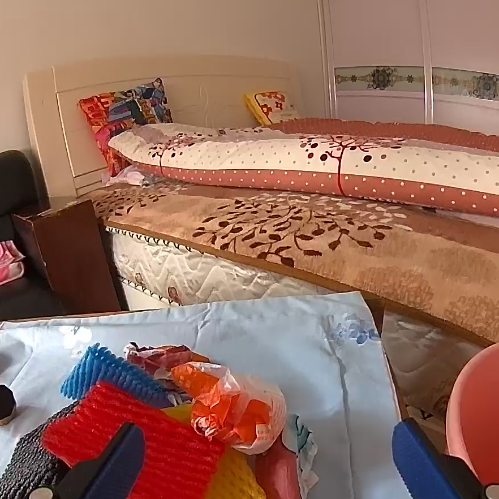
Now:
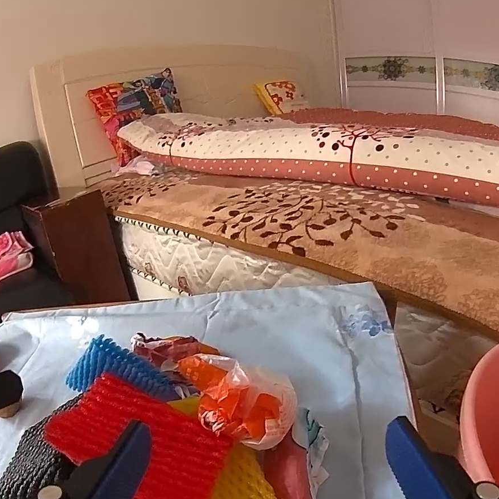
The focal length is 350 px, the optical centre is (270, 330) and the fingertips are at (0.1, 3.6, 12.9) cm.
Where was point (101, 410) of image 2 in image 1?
[97, 417]
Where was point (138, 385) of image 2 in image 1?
[133, 392]
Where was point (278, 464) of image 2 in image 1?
[269, 468]
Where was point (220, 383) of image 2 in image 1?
[212, 390]
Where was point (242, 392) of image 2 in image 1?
[233, 399]
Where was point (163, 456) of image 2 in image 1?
[158, 461]
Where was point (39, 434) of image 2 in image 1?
[35, 441]
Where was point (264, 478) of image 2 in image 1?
[255, 482]
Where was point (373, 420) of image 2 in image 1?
[361, 426]
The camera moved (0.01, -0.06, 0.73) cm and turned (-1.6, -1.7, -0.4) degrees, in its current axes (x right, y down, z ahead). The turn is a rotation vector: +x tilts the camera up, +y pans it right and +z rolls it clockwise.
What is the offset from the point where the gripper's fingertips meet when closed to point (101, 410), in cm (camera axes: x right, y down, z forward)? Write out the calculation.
Match in image 1: (97, 417)
Lens distortion: too large to triangulate
Estimated depth ≈ 17.2 cm
Right of the camera ≈ -9.3 cm
Down from the camera ≈ 4.4 cm
From the fingertips = (right, down, depth) - fingertips = (-9.3, 4.4, 17.2) - (0.1, 3.6, 12.9) = (-9.4, 0.8, 4.3) cm
Between the fingers? no
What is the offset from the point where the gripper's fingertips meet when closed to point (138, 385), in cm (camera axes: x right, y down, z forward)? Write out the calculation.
Match in image 1: (133, 392)
Lens distortion: too large to triangulate
Estimated depth ≈ 19.1 cm
Right of the camera ≈ -7.6 cm
Down from the camera ≈ 3.2 cm
From the fingertips = (right, down, depth) - fingertips = (-7.6, 3.2, 19.1) - (0.1, 3.6, 12.9) = (-7.7, -0.4, 6.2) cm
Between the fingers? no
